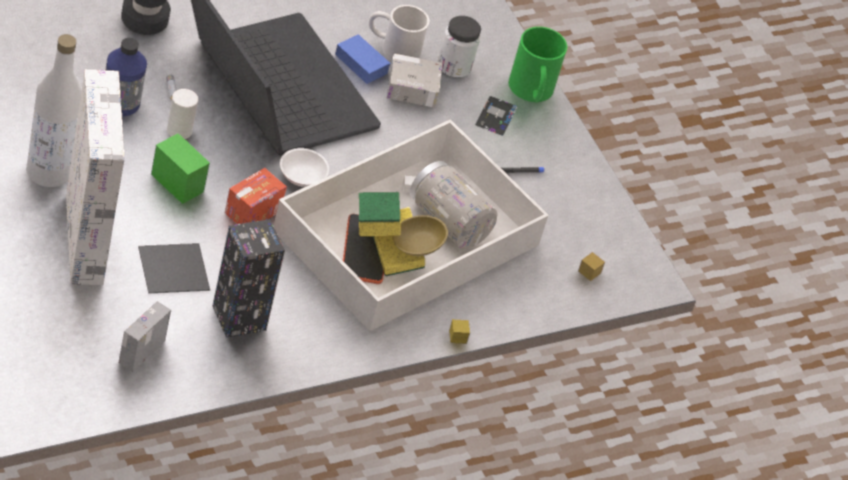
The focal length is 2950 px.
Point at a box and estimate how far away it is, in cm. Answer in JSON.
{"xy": [414, 80], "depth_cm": 520.4}
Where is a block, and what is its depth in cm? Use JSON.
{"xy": [180, 168], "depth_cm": 490.4}
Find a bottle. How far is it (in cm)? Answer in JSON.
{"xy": [55, 119], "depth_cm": 480.1}
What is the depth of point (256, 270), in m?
4.661
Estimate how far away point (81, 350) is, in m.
4.687
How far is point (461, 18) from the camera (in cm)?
524.3
